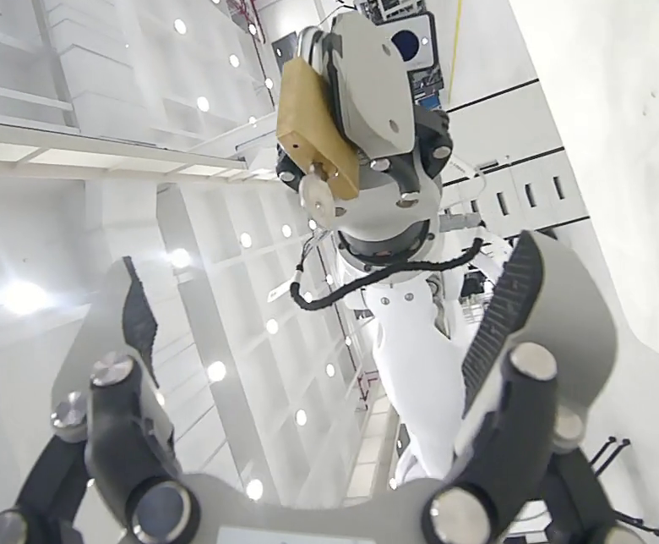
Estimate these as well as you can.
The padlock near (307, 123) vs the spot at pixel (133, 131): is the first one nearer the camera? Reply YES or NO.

YES

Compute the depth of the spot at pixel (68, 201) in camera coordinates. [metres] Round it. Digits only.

3.82

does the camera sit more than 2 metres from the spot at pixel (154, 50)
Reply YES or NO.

YES

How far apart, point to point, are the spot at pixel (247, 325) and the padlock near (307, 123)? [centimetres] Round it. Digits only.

586

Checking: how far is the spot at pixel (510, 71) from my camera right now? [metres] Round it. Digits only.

3.03

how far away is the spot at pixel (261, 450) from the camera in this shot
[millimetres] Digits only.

5449

